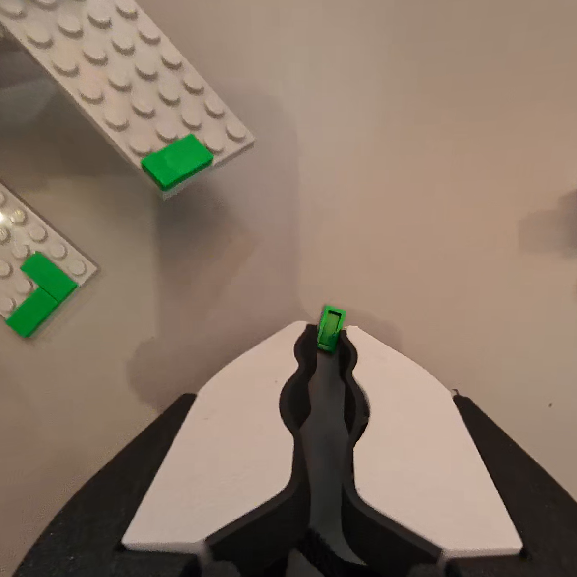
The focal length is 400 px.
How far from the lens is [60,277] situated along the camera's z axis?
0.141 m

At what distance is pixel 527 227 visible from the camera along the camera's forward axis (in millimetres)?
152

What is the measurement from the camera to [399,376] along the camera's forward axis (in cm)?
9.6

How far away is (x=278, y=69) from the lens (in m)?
0.158

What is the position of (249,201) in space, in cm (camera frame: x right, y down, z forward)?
(-1.3, -2.9, 15.1)

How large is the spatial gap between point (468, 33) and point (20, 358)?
19.9 centimetres

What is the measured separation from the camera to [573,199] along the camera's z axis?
0.154m

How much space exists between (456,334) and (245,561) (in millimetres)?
115

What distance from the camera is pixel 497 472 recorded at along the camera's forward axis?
0.220 ft

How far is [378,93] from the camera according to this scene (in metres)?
0.158

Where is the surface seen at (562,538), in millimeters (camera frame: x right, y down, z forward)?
(44, 40, 54)

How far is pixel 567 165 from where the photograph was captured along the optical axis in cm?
15.5

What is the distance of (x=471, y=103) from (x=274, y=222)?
0.286 feet

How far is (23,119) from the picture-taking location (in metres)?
0.153

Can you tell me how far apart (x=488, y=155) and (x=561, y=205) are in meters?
0.035

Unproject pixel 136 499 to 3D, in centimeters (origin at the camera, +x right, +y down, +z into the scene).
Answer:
(-2.7, 3.7, 6.7)
